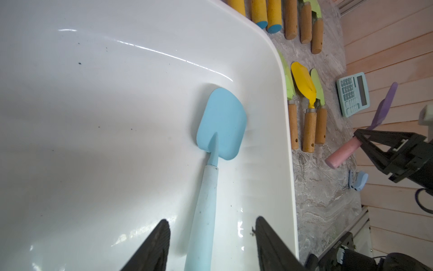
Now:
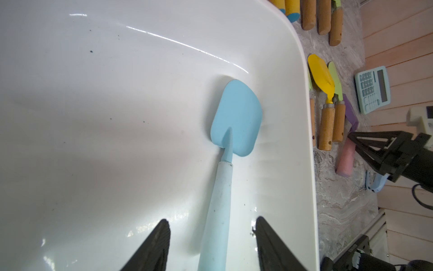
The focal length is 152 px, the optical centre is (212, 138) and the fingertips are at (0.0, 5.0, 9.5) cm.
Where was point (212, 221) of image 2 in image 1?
[198, 222]
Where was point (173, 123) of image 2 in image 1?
[161, 129]
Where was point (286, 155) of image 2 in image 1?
[268, 158]
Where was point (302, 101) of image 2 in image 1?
[280, 107]
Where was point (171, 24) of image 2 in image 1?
[158, 37]
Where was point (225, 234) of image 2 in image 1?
[210, 234]
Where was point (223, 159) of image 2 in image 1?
[209, 162]
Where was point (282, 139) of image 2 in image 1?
[264, 143]
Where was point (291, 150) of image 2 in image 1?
[272, 153]
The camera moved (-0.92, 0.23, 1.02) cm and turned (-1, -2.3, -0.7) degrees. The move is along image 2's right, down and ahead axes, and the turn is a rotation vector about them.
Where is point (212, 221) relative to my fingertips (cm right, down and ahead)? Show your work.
Match in image 1: (198, 222)
Lens distortion: small
With the camera's turn undone = (198, 222) rotated by (1, 2.3, 0.7) degrees = (203, 218)
Parallax in x = 203 - 212 = -9 px, too small to triangulate
Depth by eye ≈ 14.7 cm
Right of the camera ≈ 0.0 cm
Down from the camera ≈ 7.5 cm
From the fingertips = (right, down, depth) - fingertips = (0.0, 7.5, 14.7) - (0.0, 5.0, 9.5) = (0.0, 2.5, 5.2) cm
Would the fingertips close on that exact spot? no
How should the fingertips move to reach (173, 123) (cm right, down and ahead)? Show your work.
Match in image 1: (161, 129)
Lens distortion: small
With the camera's turn undone = (161, 129) rotated by (1, 2.3, 0.7) degrees = (168, 126)
Parallax in x = 168 - 173 = -5 px, too small to triangulate
Depth by eye ≈ 15.4 cm
Right of the camera = (x - centre x) * depth / focal length = (173 - 212) * 15.4 / 152 = -4.0 cm
Down from the camera = (y - centre y) * depth / focal length = (123 - 138) * 15.4 / 152 = -1.5 cm
From the fingertips = (right, down, depth) - fingertips = (-4.0, -1.5, 15.4) - (0.0, 5.0, 9.5) = (-4.0, -6.5, 5.9) cm
Would the fingertips close on that exact spot? no
